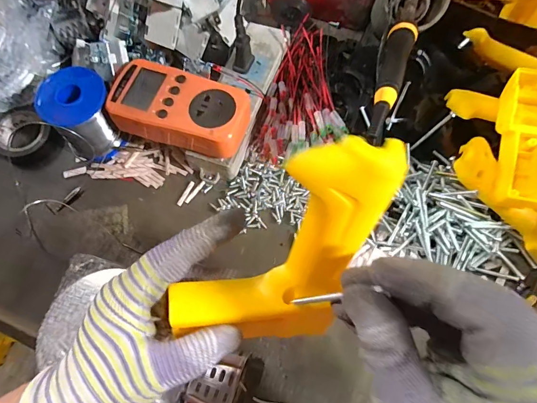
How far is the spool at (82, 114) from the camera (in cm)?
33.7
